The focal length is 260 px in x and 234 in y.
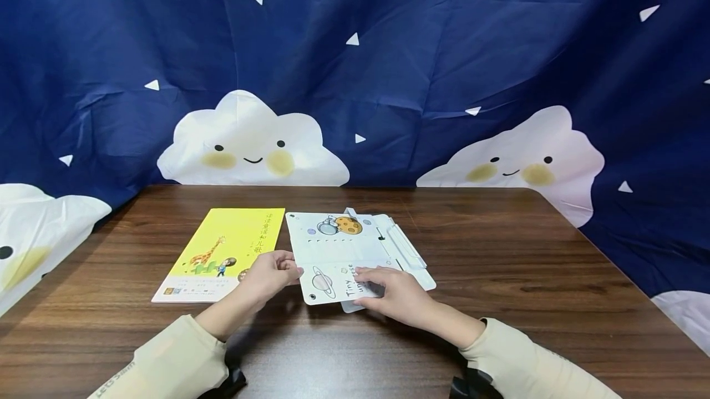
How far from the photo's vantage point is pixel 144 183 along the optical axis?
0.669 m

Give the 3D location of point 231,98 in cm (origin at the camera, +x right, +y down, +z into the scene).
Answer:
(-23.9, -22.8, 53.9)

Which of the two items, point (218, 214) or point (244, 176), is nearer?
point (218, 214)

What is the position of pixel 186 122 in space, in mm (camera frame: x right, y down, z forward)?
(-356, -187, 582)

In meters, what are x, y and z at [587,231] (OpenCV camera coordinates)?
(0.496, 0.074, 0.550)

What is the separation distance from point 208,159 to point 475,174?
2.166 ft

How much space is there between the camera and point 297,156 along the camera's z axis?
0.632 meters

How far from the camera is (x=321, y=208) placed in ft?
2.009

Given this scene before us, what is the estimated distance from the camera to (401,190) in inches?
27.25

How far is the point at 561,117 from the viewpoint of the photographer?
1.794ft

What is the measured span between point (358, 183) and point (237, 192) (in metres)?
0.305

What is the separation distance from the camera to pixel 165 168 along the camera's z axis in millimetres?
659

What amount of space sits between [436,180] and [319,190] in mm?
303

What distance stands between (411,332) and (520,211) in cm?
43.4

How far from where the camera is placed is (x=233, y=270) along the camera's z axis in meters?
0.467

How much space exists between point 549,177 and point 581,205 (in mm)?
114

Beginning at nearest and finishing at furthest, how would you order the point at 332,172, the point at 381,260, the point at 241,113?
the point at 381,260 < the point at 241,113 < the point at 332,172

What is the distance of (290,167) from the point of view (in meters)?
0.652

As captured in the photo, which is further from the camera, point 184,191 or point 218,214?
point 184,191

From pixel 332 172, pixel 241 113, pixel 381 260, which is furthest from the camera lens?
pixel 332 172

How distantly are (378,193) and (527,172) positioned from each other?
378 mm

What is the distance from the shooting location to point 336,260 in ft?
1.445
